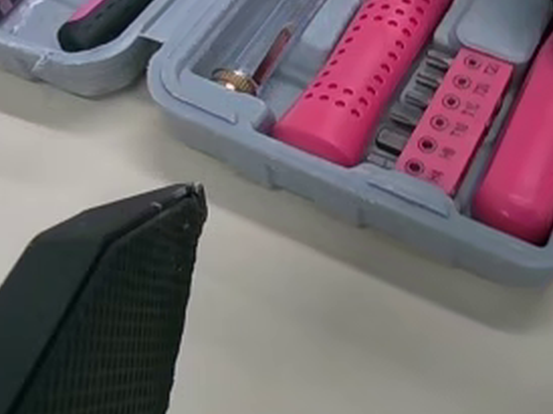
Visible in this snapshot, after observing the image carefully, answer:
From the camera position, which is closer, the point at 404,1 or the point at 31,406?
the point at 31,406

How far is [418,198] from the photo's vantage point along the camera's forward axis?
0.570 feet

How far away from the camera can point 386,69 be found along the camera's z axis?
20.4cm

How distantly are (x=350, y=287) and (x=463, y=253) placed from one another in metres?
0.026

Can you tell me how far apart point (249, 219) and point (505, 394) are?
0.071 metres

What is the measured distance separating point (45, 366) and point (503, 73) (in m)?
0.157

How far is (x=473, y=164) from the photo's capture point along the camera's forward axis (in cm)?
19.2

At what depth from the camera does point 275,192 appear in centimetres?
19.6

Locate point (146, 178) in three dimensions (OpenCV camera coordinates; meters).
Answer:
(-0.031, -0.007, 0.200)

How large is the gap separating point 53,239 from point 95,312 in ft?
0.034

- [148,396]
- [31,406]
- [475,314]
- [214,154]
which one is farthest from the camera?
[214,154]

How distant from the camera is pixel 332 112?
19.2 centimetres

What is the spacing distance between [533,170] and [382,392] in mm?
61

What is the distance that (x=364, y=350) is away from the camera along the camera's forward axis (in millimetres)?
170

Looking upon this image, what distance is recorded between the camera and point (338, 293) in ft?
0.584

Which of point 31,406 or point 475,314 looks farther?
point 475,314

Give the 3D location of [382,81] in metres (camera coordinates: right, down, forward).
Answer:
(0.027, -0.032, 0.201)

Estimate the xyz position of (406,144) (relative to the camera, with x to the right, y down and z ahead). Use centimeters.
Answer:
(3.1, -1.5, 18.8)

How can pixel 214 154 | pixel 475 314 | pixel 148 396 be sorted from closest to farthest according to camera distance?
pixel 148 396, pixel 475 314, pixel 214 154

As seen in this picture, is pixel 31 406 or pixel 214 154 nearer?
pixel 31 406

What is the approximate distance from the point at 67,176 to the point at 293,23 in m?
0.069

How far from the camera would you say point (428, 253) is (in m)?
0.181

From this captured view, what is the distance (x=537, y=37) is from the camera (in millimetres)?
200
